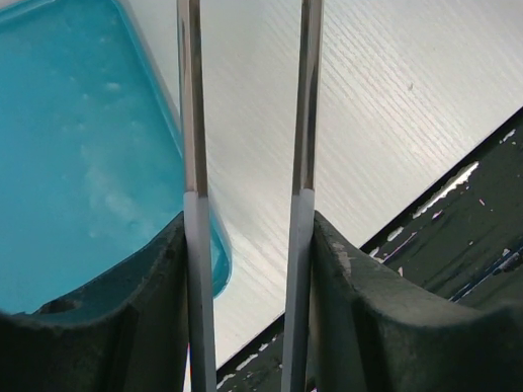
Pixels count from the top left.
In order to align with the teal lid at (x=2, y=143), should the arm translate left or right?
[A] left [B] right
A
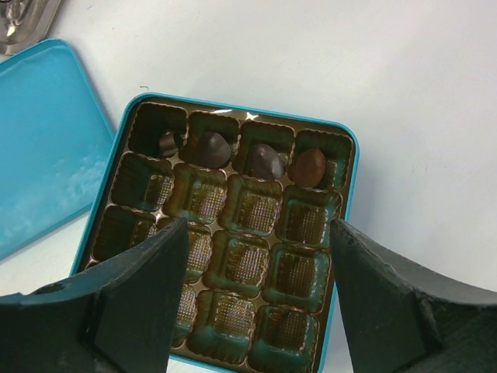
In order to align with the box at (x=198, y=194), should the arm translate left or right?
[A] right [B] left
B
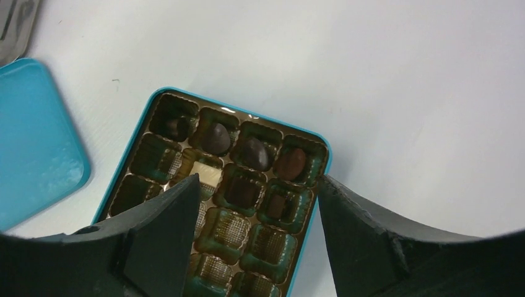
In order to align with the teal box at (x=325, y=148), should the arm translate left or right?
[A] right [B] left
A
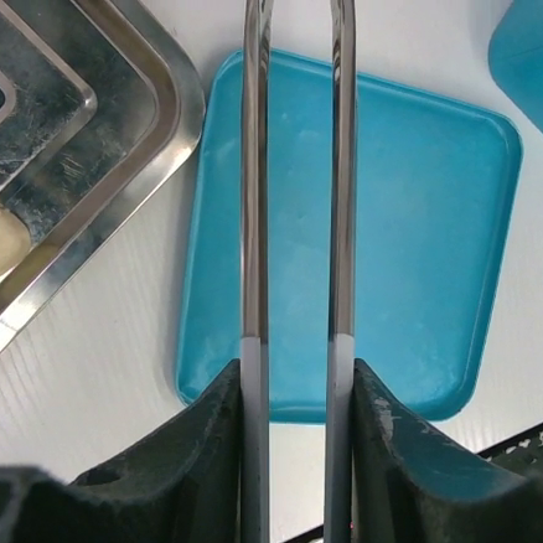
In order to align with the steel tray at (x=81, y=112), should the arm translate left or right?
[A] right [B] left
B
